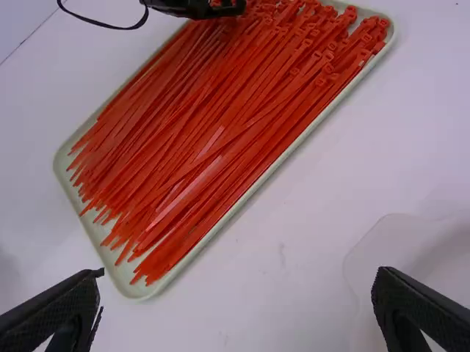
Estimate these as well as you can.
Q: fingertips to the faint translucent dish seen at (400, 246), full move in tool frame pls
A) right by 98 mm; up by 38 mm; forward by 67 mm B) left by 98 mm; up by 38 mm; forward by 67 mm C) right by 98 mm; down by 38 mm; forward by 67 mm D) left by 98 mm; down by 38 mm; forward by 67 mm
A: C
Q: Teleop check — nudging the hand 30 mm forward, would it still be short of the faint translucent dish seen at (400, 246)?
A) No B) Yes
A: B
